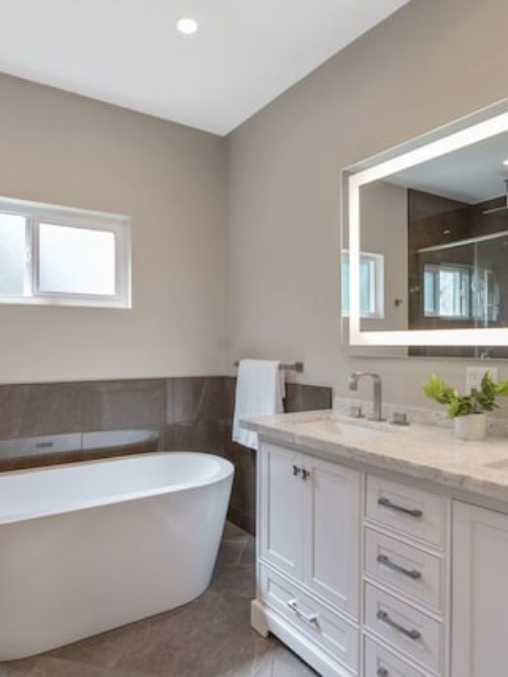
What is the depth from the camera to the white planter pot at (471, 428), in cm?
172.3
